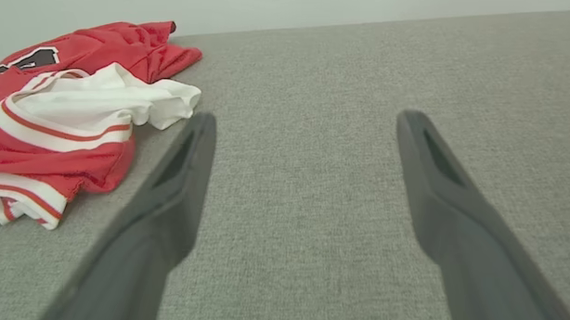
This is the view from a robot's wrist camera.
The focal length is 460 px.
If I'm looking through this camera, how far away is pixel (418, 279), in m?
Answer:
0.221 metres.
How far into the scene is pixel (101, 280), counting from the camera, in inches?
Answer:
2.7 inches.
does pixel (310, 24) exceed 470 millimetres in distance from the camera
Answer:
Yes.
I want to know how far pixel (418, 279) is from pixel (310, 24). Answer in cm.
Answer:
50.0 centimetres.
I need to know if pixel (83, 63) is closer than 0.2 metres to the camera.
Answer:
No.
